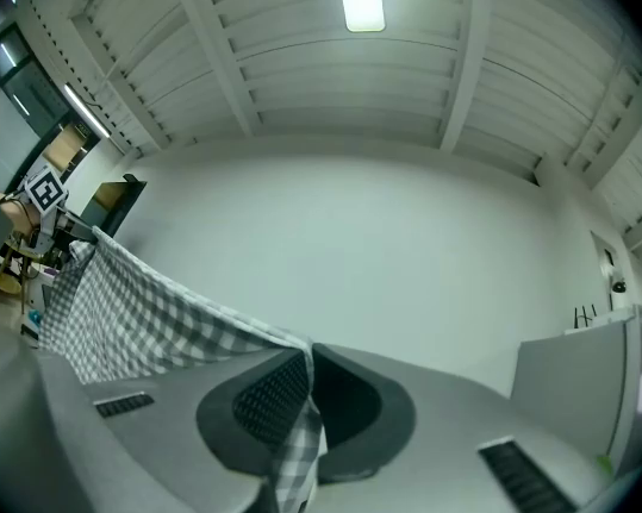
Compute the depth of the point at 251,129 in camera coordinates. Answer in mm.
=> 1406
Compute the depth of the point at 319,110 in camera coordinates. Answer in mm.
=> 1246
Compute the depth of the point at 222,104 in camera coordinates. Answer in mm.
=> 1314
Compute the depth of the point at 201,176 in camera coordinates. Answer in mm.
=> 1294
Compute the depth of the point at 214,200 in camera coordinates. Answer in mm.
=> 1114
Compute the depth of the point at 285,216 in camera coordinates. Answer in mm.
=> 960
